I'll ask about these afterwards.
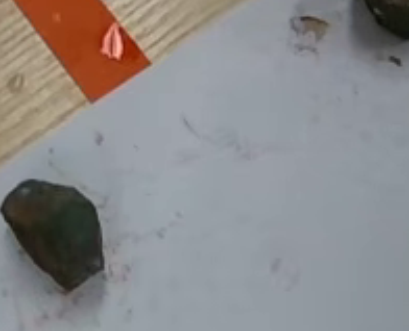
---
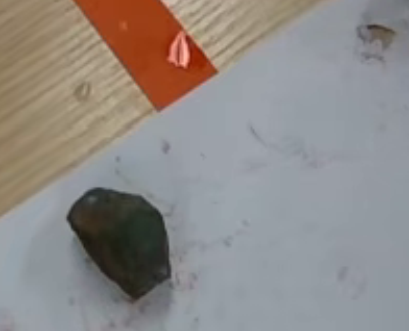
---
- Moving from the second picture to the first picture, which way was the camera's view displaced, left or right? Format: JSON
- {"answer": "right"}
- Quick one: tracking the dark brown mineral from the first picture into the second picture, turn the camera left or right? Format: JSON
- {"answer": "right"}
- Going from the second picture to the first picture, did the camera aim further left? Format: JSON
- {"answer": "no"}
